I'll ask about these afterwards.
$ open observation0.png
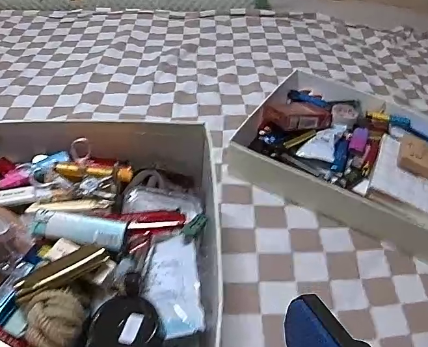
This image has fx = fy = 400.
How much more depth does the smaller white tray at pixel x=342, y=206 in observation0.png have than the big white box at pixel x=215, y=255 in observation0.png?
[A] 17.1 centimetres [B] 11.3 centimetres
A
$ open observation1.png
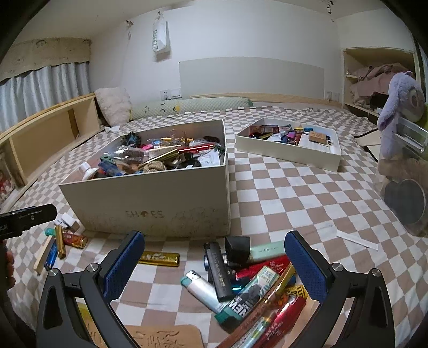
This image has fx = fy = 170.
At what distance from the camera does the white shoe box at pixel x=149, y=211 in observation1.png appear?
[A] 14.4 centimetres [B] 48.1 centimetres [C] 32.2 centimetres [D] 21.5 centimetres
D
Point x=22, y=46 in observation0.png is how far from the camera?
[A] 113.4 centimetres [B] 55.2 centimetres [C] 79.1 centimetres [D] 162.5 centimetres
C
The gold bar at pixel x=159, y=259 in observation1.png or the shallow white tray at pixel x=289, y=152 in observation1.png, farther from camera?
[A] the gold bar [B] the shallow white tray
B
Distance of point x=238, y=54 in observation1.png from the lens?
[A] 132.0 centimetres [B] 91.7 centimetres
B
